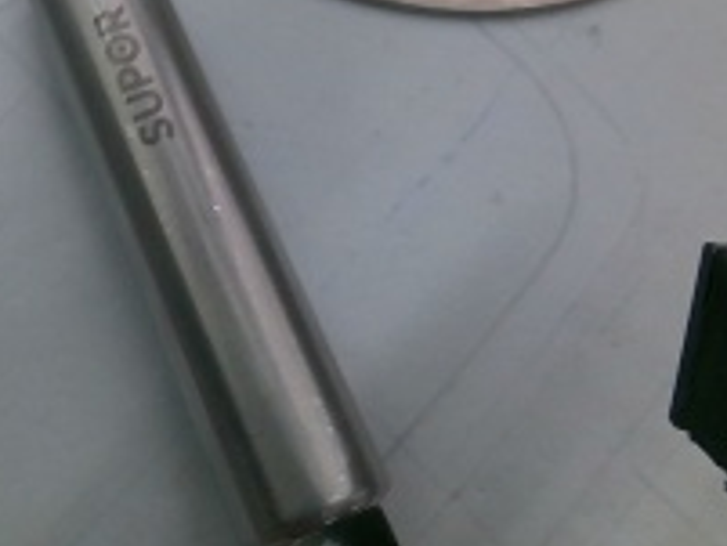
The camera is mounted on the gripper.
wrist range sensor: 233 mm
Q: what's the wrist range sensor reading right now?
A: 233 mm
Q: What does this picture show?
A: A brushed metal cylindrical handle lies diagonally on a scuffed pale surface, with the edge of a round object at the top and a dark piece at the right.
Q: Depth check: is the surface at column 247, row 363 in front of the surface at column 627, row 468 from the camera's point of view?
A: yes
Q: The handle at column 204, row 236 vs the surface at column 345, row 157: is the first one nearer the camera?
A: yes
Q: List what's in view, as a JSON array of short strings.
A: ["metal cylindrical handle", "rounded edge of an object at the top", "dark piece at right edge", "pale scuffed surface"]
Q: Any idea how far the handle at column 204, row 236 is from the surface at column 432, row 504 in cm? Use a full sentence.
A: The handle at column 204, row 236 and the surface at column 432, row 504 sit about 5.4 cm from each other.
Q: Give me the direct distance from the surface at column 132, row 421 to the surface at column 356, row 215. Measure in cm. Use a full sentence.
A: The vector from the surface at column 132, row 421 to the surface at column 356, row 215 has a length of 5.0 cm.
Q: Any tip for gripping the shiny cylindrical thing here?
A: Grip firmly across its width; smooth metal may slip.
